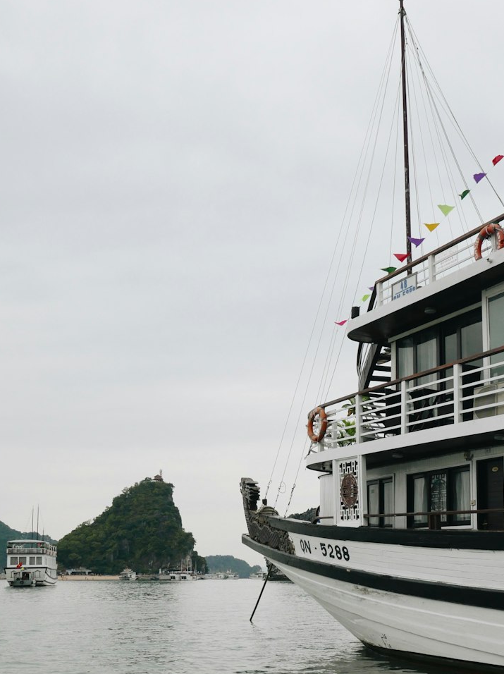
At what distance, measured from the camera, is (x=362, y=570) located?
461 inches

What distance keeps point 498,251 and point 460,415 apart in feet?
7.72

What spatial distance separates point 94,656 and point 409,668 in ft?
27.8

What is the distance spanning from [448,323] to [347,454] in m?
2.74

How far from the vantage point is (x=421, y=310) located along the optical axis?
1279 cm

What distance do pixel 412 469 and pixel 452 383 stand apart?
163 centimetres

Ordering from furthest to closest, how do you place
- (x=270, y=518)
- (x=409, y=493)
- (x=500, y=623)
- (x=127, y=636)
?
(x=127, y=636)
(x=270, y=518)
(x=409, y=493)
(x=500, y=623)

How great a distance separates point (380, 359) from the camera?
48.9 feet

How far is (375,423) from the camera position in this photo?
513 inches

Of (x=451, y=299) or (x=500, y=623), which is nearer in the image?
(x=500, y=623)

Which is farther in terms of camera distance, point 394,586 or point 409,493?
point 409,493

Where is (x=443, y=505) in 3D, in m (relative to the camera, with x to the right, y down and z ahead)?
(3.02, 2.65, 12.23)

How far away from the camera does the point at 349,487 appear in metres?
13.1

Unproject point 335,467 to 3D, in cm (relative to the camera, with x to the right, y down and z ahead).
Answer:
(145, 225, 1356)

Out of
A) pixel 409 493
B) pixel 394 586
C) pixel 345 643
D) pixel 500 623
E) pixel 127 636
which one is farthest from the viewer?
pixel 127 636

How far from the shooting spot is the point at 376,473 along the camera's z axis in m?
13.9

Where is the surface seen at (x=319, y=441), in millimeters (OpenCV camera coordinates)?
(1234, 1911, 14344)

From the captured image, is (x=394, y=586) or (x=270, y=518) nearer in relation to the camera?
(x=394, y=586)

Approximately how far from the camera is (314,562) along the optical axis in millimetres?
13062

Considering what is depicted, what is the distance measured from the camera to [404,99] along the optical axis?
20976mm

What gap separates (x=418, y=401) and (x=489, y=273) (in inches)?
115

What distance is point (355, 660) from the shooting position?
13877 mm

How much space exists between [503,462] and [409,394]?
2.26 m
